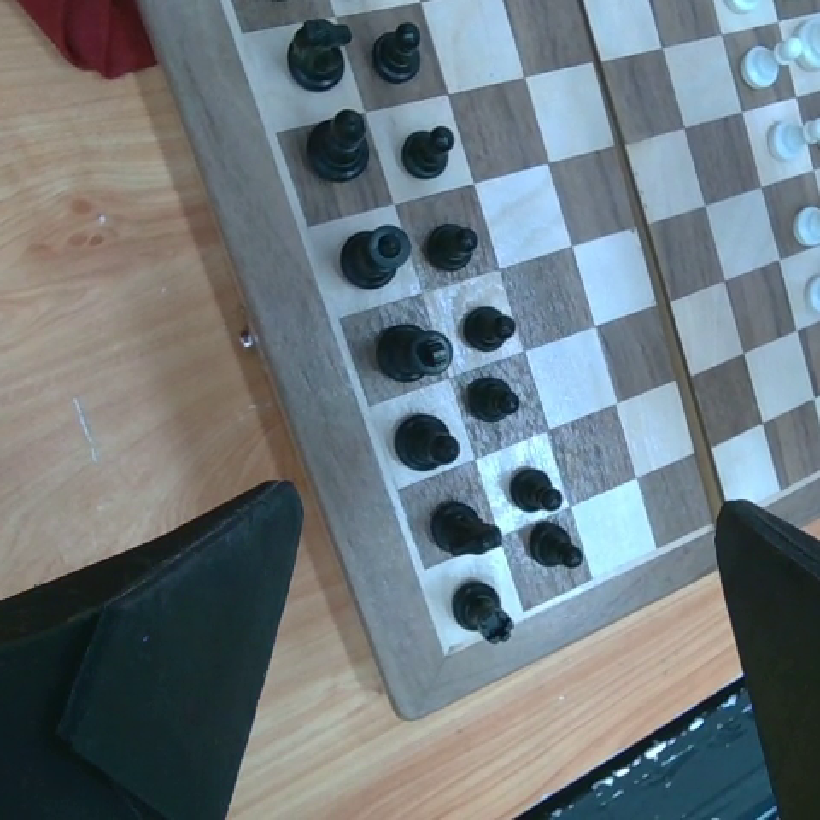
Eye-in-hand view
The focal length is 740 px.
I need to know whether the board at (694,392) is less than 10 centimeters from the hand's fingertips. No
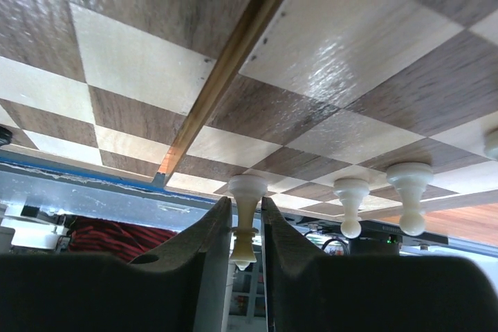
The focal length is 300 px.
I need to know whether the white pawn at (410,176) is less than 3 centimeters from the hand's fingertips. No
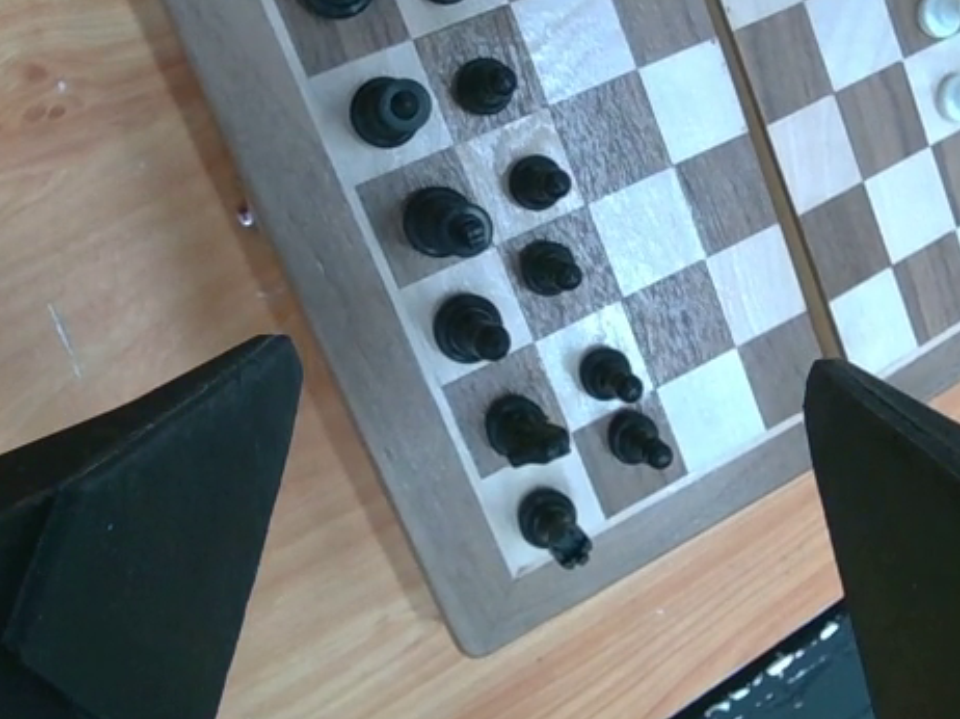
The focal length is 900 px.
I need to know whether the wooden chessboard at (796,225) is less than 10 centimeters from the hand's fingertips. No
